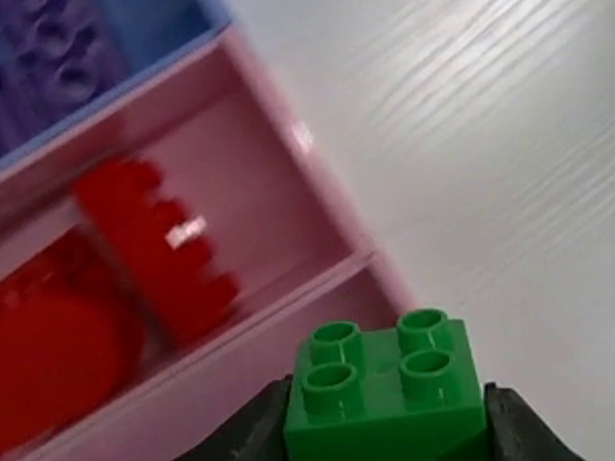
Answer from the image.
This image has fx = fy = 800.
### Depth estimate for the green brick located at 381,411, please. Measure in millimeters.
122 millimetres

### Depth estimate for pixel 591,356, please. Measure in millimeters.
300 millimetres

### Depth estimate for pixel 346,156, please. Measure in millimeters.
301 millimetres

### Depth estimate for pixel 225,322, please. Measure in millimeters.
277 millimetres

